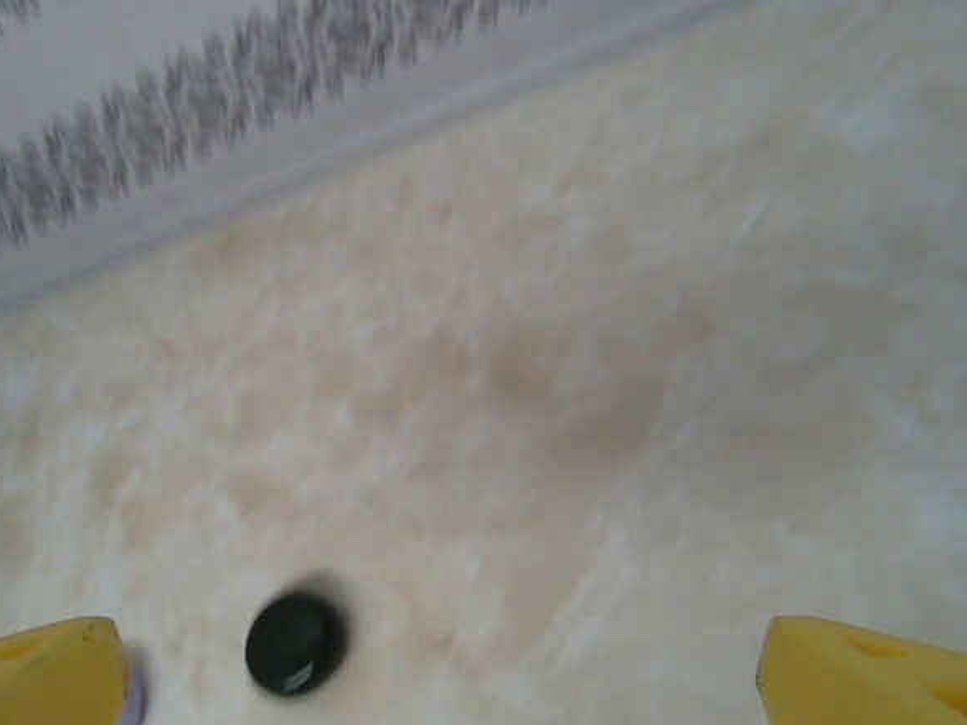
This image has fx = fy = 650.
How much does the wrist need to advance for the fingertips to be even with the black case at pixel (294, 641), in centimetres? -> 14.8cm
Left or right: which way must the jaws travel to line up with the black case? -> left
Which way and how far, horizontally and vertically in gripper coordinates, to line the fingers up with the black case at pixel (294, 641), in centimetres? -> left 6.5cm, then down 15.1cm
